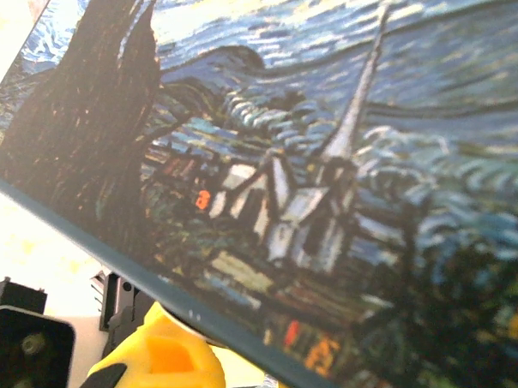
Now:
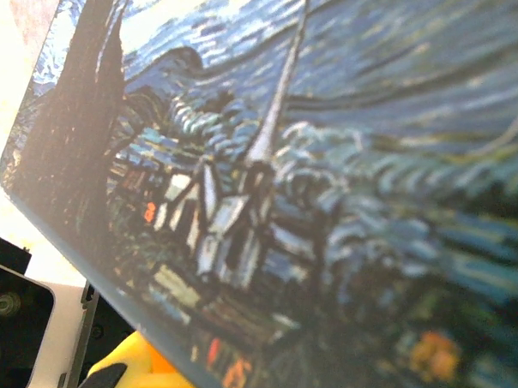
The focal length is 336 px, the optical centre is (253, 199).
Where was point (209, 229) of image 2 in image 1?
moved
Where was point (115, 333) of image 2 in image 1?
hidden
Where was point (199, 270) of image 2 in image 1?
moved
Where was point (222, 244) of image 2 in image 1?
moved
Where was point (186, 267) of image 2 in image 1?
moved
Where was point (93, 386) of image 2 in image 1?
on the gripper
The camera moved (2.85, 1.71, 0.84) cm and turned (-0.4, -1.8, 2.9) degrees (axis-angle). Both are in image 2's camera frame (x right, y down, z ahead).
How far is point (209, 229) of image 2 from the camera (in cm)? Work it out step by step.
Match in image 1: it moved, so can't triangulate
Depth ≈ 7.0 cm
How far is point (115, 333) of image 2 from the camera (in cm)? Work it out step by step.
Match in image 1: hidden, so can't triangulate
Depth ≈ 16.0 cm
